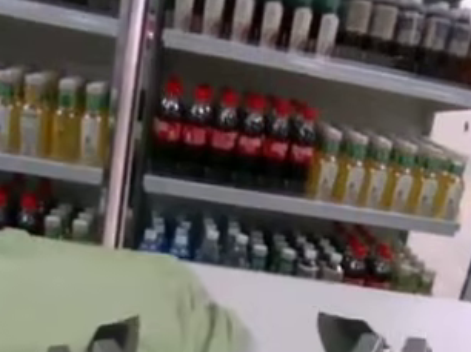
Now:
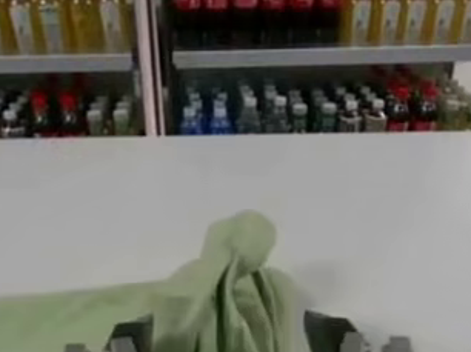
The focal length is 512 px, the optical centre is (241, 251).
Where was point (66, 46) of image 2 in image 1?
[40, 151]
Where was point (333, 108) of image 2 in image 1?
[292, 254]
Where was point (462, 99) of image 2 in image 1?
[414, 265]
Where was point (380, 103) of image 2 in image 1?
[338, 257]
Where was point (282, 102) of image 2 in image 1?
[244, 240]
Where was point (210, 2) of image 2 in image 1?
[188, 137]
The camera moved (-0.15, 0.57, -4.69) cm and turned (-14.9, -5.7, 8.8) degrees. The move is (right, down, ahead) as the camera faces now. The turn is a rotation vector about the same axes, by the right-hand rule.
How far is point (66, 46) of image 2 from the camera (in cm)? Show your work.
Same point in image 1: (40, 151)
Lens distortion: small
Without the rotation = (40, 151) rotated by (14.9, 5.7, -8.8) degrees = (60, 40)
Disparity in x = 60 - 66 = -6 px, too small to triangulate
Depth ≈ 127.6 cm
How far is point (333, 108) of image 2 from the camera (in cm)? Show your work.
Same point in image 1: (292, 254)
Lens distortion: small
Without the rotation = (292, 254) rotated by (14.9, 5.7, -8.8) degrees = (336, 105)
Disparity in x = 336 - 333 = 3 px, too small to triangulate
Depth ≈ 138.9 cm
